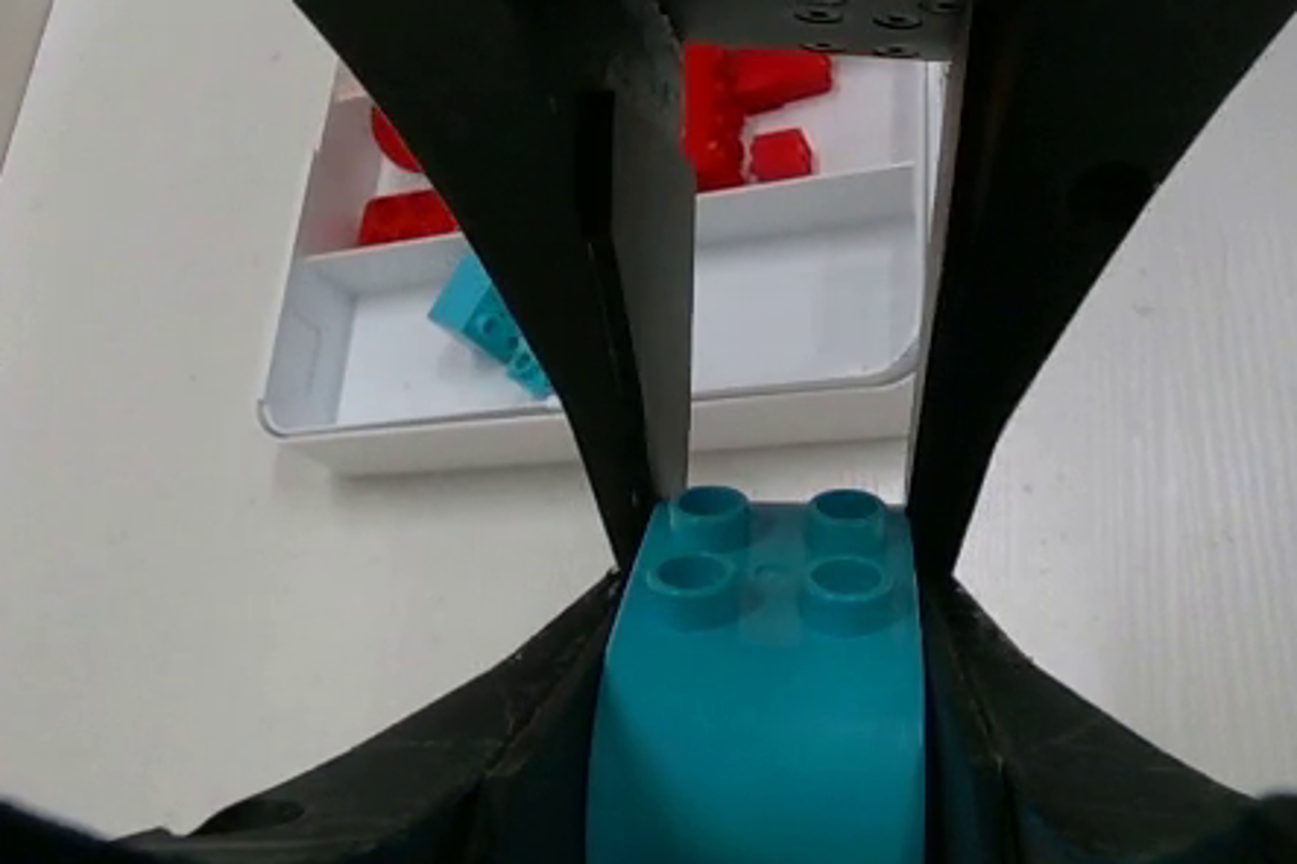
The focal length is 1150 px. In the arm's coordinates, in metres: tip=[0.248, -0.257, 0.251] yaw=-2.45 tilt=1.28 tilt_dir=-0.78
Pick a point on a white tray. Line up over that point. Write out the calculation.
White tray: at (812, 265)
Where the gripper would land: (771, 594)
Error right in the image: about -0.066 m (measured parallel to the ground, though from here the point appears right of the landing spot)
Error up in the image: about 0.192 m
Image right, in the arm's axes = (cos(yaw), sin(yaw)) = (cos(-2.45), sin(-2.45)) = (-0.770, -0.638)
Image up, in the arm's axes = (-sin(yaw), cos(yaw)) = (0.638, -0.770)
Move = error right * image right + error up * image up = -0.066 * (-0.770, -0.638) + 0.192 * (0.638, -0.770) = (0.173, -0.106) m
Target = tip + move = (0.248, -0.257) + (0.173, -0.106) = (0.421, -0.363) m
Distance to move = sqrt(0.173^2 + (-0.106)^2) = 0.203 m
Already lined up (within 0.02 m)? 0.203 >= 0.02, so no
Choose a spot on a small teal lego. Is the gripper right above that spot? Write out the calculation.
Small teal lego: at (759, 724)
Where the gripper would land: (771, 594)
Error right in the image: about 0.012 m
Error up in the image: about -0.023 m
Image right, in the arm's axes = (cos(yaw), sin(yaw)) = (cos(-2.45), sin(-2.45)) = (-0.770, -0.638)
Image up, in the arm's axes = (-sin(yaw), cos(yaw)) = (0.638, -0.770)
Move = error right * image right + error up * image up = 0.012 * (-0.770, -0.638) + (-0.023) * (0.638, -0.770) = (-0.024, 0.010) m
Target = tip + move = (0.248, -0.257) + (-0.024, 0.010) = (0.224, -0.247) m
Distance to move = sqrt((-0.024)^2 + 0.010^2) = 0.026 m
Lined up (within 0.02 m)? 0.026 >= 0.02, so no
